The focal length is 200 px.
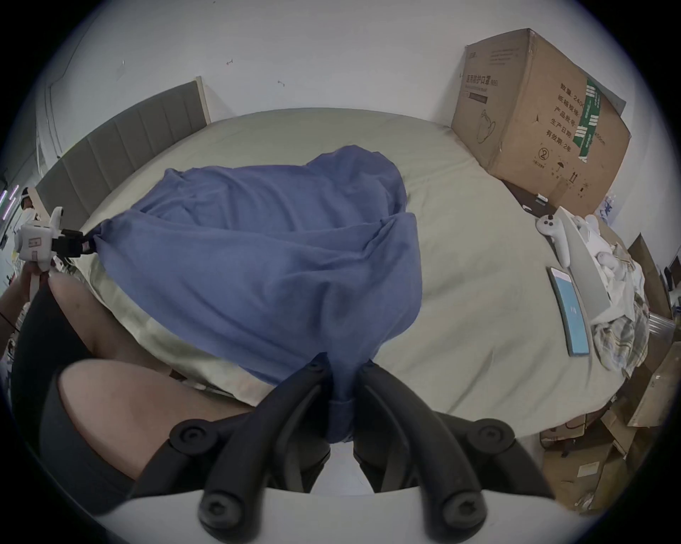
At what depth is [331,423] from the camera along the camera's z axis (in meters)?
0.082

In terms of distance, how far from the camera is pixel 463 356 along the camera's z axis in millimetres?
158

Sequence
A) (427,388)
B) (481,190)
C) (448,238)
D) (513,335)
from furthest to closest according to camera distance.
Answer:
1. (481,190)
2. (448,238)
3. (513,335)
4. (427,388)

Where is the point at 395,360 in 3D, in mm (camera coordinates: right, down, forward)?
(47, 75, 158)

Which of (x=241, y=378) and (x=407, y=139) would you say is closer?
(x=241, y=378)

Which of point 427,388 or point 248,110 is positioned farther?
point 248,110

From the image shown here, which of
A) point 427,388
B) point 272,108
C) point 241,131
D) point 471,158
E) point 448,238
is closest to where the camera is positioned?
point 427,388

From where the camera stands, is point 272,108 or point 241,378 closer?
point 241,378

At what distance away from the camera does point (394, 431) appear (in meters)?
0.051

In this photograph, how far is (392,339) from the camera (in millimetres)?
169

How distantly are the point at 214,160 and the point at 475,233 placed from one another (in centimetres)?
61.8

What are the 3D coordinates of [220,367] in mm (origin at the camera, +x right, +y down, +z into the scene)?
(-108, 85, 148)

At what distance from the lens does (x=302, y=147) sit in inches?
16.74

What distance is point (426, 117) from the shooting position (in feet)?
2.525

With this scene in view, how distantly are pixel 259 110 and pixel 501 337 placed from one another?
4.671ft

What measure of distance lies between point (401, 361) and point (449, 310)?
77mm

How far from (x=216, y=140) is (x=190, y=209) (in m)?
0.533

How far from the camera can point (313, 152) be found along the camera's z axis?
40.1 cm

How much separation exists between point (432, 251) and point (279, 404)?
23.5 centimetres

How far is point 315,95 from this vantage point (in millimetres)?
796

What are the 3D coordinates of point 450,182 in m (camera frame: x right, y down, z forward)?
(0.229, -0.188, 0.352)

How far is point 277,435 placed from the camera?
0.153ft

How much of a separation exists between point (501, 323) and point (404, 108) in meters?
1.078
